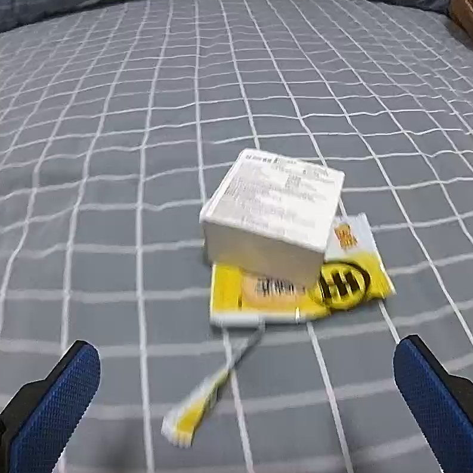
- If you faced the camera, which of your ears, left or right, would be farther from the yellow wrapper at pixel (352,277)?
A. right
B. left
- A.
- After a vertical flip of this frame, where would the yellow wrapper appear: left or right?
A. right
B. left
- A.
